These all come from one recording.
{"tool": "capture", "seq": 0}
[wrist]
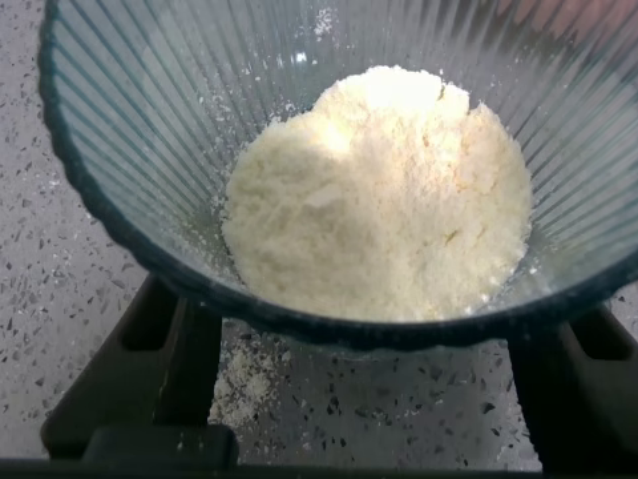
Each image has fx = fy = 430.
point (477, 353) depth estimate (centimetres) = 13.8
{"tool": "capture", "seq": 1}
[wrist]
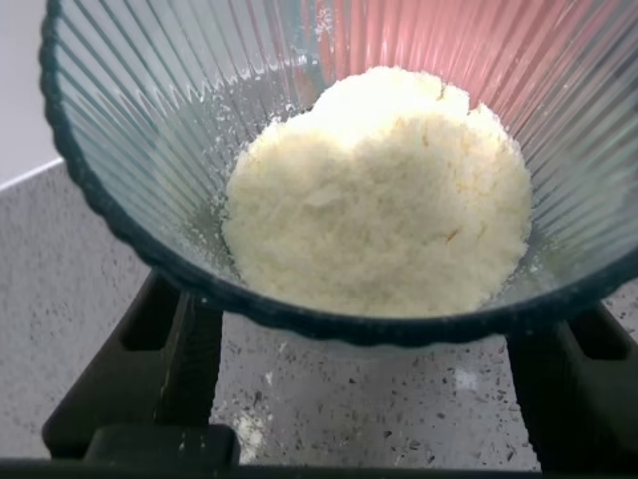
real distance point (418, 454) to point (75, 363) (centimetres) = 23.0
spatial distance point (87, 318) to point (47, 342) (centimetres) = 3.6
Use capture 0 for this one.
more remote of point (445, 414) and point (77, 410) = point (445, 414)
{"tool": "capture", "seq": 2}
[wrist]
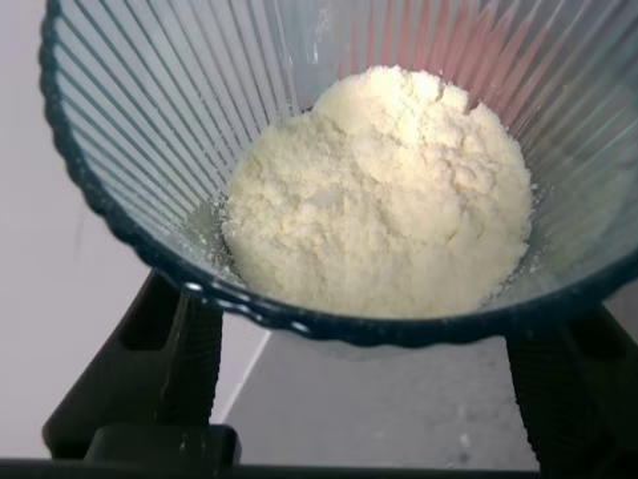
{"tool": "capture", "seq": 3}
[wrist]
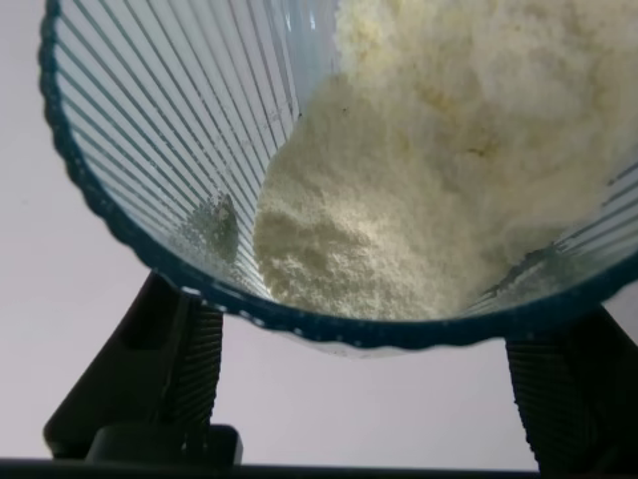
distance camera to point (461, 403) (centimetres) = 51.7
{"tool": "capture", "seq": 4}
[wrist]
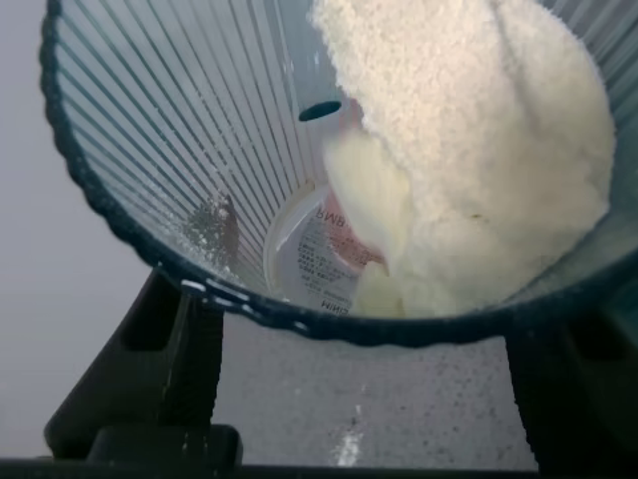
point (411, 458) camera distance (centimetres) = 32.0
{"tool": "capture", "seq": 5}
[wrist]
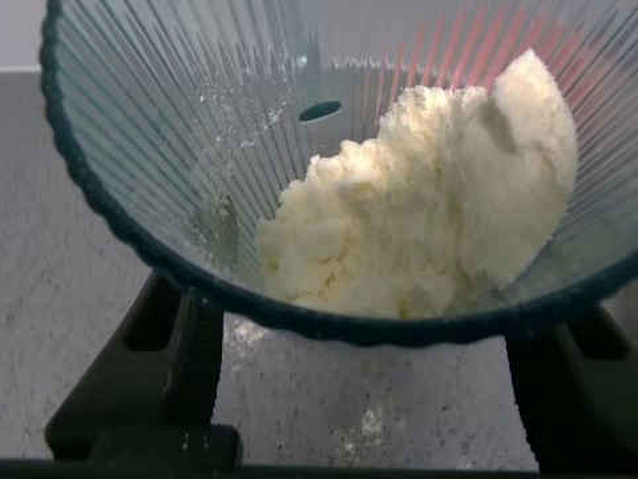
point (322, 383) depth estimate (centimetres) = 28.3
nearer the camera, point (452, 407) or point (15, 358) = point (452, 407)
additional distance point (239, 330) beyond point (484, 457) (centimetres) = 5.8
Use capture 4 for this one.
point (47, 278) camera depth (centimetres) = 54.0
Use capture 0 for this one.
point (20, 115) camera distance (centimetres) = 18.6
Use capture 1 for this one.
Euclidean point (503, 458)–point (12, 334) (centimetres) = 33.7
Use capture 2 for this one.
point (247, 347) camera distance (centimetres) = 54.2
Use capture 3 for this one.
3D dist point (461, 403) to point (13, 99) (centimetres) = 57.0
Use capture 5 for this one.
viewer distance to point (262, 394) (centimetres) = 28.6
